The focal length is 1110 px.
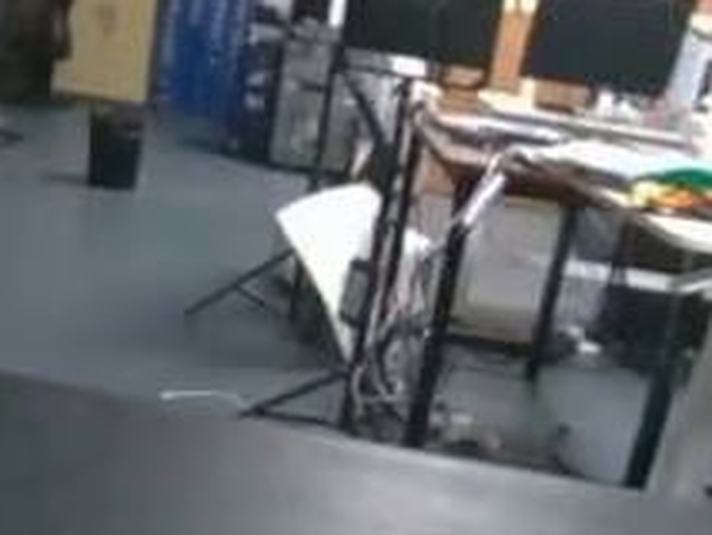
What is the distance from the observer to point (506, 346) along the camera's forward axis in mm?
3731

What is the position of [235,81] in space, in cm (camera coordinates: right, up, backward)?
(-79.0, 116.3, -717.8)

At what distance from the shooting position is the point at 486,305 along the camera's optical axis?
396.9cm

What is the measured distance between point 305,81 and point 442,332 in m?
4.242

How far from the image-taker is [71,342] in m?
3.112

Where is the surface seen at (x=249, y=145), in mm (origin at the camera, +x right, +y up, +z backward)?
(-667, 723, -6781)

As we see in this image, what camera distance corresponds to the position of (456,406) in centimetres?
311.5

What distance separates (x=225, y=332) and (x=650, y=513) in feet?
9.442

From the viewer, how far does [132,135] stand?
5.285m

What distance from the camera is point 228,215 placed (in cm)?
501.6

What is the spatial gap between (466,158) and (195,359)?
1185mm

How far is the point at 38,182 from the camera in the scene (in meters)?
5.043

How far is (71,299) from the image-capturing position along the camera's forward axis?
3.494 meters

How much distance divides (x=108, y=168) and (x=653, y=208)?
3982 mm

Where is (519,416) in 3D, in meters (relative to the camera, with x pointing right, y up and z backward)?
(0.451, -0.423, -3.148)

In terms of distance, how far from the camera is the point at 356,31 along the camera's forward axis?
2293 mm
